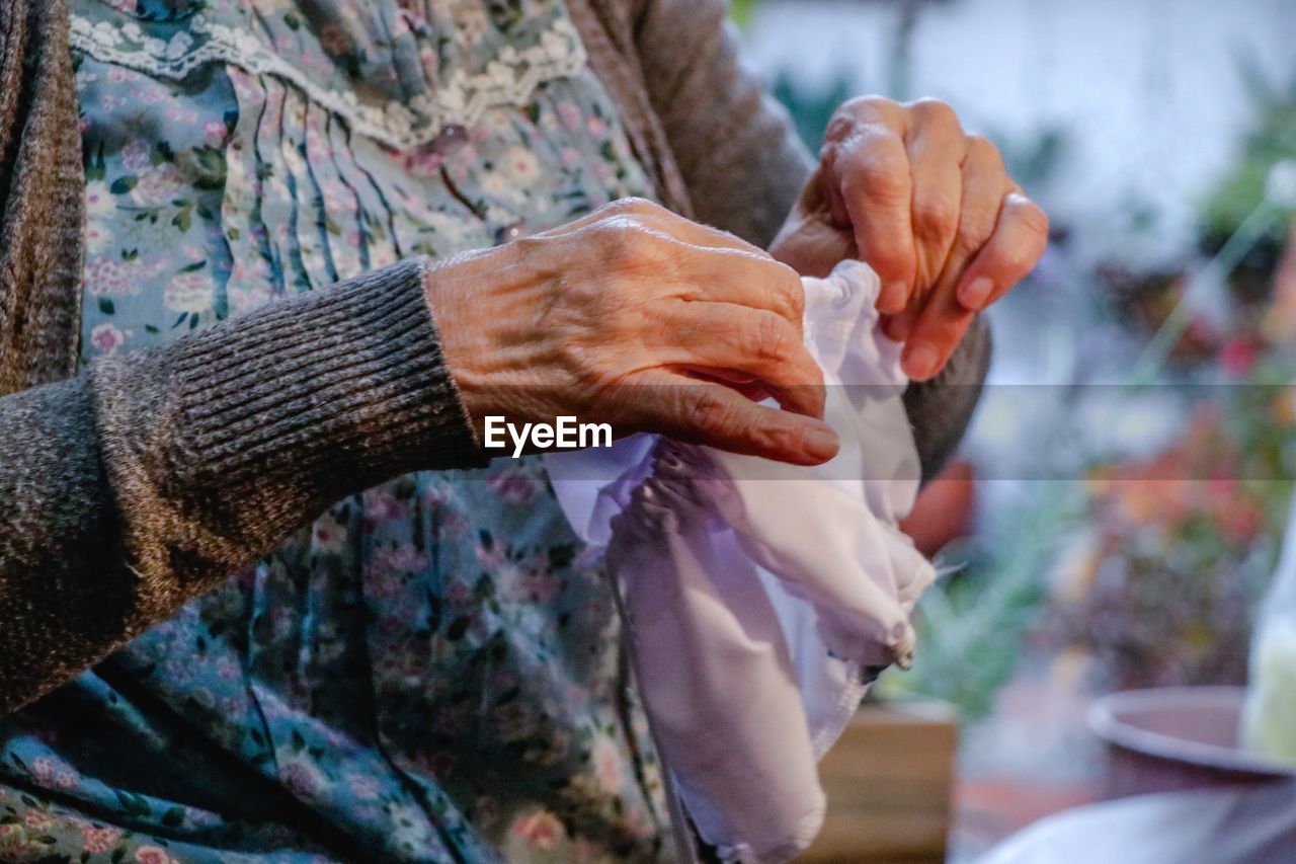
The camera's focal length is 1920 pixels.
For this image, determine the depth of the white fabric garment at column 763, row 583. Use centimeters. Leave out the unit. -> 69.3
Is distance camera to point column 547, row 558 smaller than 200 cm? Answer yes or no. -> yes
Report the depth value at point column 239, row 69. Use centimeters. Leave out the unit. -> 72.2
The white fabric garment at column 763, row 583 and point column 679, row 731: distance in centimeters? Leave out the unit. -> 6.1
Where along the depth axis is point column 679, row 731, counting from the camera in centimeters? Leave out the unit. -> 67.7
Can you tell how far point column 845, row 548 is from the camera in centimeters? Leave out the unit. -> 66.6
